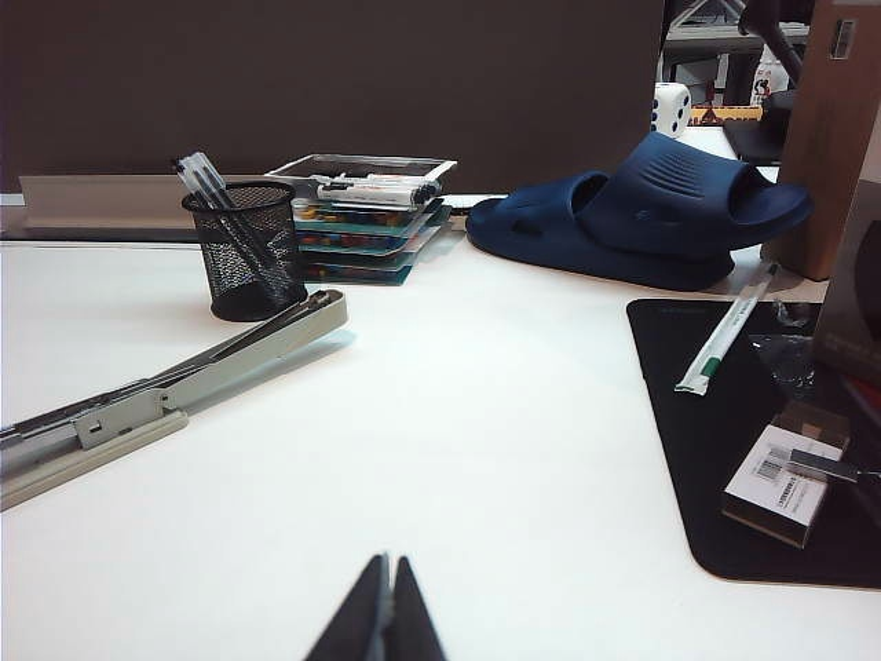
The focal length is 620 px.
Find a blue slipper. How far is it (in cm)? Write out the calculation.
Location: (647, 212)
Endpoints: (680, 255), (714, 158)
Size in pixels = √((714 - 680)² + (255 - 158)²) = 103 px
Actual size ≈ 9.1 cm
Distance from the camera = focal length × actual size / size in pixels = 620 × 9.1 / 103 = 54.8 cm
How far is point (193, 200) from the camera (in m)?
0.523
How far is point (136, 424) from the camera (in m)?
0.388
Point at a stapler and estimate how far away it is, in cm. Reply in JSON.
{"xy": [167, 393], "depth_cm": 39.5}
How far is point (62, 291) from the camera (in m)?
0.610
